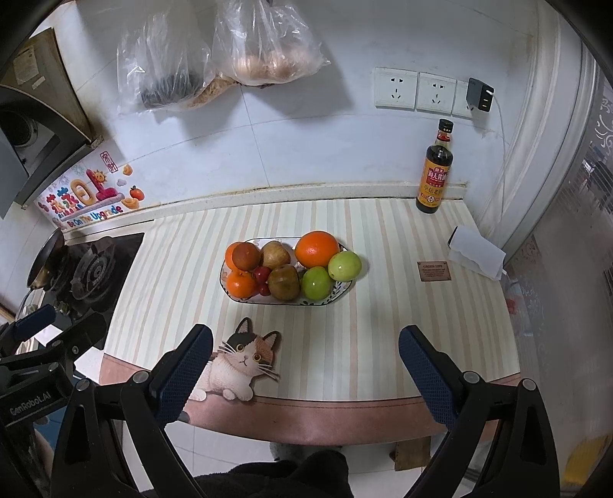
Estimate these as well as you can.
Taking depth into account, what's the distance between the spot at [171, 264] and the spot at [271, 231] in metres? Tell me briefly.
Just about 0.280 metres.

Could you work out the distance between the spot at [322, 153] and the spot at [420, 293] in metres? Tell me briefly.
About 0.371 metres, straight-line.

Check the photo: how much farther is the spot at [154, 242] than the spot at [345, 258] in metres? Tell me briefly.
Estimated 0.205 metres.

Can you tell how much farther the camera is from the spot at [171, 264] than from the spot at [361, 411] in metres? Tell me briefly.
Roughly 0.225 metres.

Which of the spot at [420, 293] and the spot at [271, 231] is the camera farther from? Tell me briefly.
I'd go with the spot at [271, 231].

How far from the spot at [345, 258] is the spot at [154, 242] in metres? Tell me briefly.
0.566 metres

